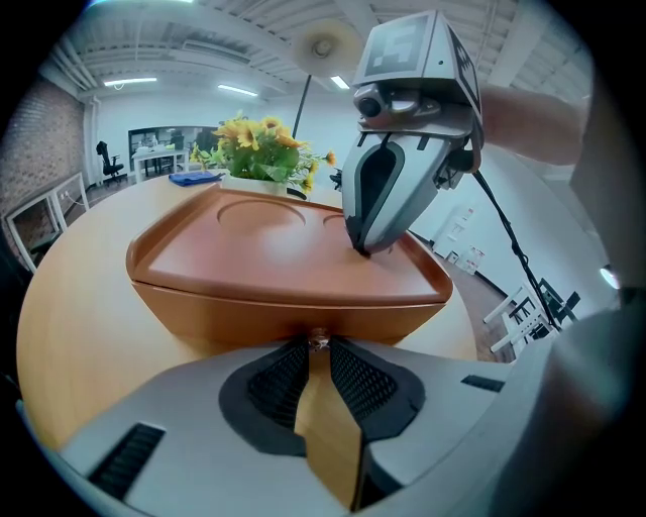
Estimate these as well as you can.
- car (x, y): Not in this picture
- measured depth of the box at pixel (272, 302): 9 centimetres
